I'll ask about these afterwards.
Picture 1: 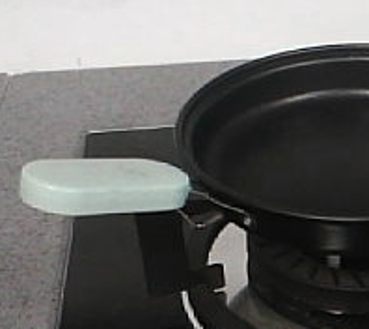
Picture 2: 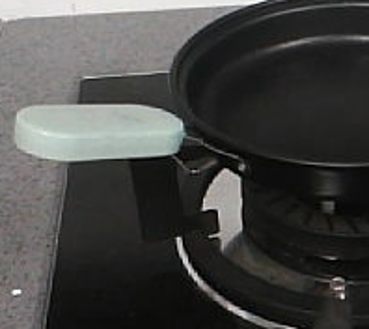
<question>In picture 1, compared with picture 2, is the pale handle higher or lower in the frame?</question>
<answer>lower</answer>
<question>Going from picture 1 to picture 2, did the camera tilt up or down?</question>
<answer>down</answer>
